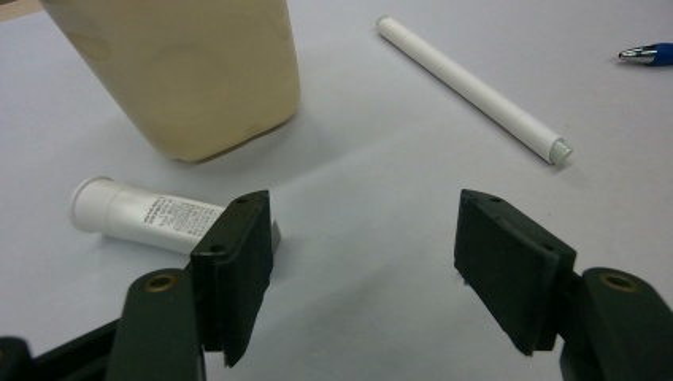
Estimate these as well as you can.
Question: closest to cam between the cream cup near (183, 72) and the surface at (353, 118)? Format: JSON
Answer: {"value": "cream cup near (183, 72)"}

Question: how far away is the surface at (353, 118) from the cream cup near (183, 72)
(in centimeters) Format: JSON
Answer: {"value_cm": 9}

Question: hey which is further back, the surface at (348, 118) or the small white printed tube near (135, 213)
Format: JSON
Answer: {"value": "surface at (348, 118)"}

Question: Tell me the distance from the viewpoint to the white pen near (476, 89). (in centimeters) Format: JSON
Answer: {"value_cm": 19}

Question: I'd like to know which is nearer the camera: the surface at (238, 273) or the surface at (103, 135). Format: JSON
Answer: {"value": "surface at (238, 273)"}

